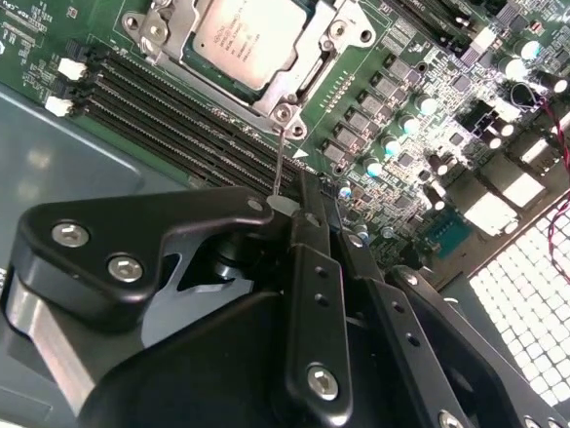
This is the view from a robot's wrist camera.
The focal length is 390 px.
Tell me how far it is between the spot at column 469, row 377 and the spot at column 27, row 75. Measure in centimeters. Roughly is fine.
23 cm
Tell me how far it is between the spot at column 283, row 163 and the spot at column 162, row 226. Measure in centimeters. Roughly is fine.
13 cm
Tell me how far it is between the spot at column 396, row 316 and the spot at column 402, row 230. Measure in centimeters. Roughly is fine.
16 cm
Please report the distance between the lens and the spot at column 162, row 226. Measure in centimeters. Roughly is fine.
9 cm
